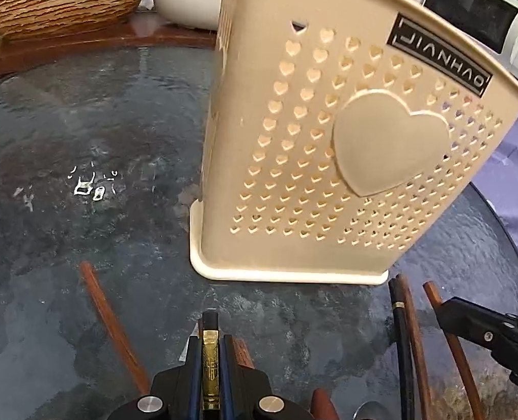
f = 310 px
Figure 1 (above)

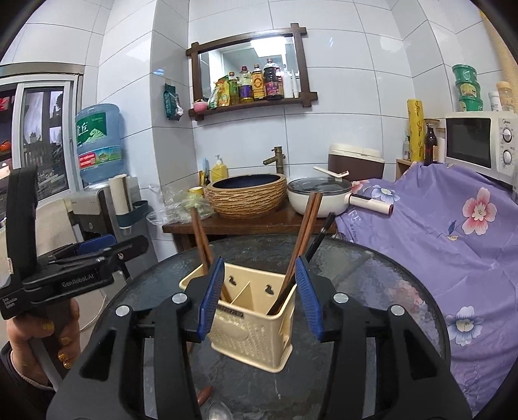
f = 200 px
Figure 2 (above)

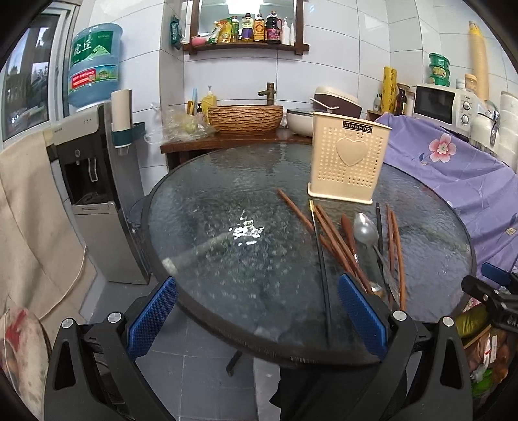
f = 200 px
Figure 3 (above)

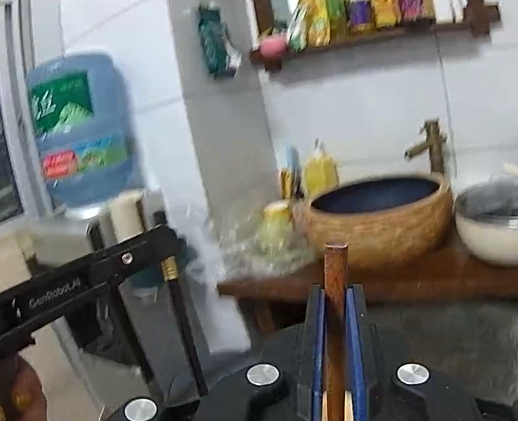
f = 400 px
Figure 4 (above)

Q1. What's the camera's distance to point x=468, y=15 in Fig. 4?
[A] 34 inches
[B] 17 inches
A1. A

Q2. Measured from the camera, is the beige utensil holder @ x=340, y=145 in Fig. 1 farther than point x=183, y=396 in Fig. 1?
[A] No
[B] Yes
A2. B

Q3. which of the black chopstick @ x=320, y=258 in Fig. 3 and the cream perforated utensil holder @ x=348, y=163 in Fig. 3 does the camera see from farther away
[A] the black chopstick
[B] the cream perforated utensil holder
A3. B

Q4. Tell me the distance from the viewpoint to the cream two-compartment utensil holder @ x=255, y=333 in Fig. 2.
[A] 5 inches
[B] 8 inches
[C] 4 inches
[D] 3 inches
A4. B

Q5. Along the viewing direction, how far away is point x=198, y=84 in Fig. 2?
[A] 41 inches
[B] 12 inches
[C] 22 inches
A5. A

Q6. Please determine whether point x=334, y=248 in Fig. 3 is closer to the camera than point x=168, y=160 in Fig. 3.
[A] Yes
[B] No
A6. A

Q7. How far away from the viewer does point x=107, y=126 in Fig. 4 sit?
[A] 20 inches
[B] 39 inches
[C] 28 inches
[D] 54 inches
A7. B

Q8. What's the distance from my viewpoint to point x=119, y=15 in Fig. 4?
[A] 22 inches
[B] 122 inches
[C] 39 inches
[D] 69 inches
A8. C

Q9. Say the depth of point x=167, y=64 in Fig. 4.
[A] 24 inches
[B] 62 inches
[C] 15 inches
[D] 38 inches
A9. D

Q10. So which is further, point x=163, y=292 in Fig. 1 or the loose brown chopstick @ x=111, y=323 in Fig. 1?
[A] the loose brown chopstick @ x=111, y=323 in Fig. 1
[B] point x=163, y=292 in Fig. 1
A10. B

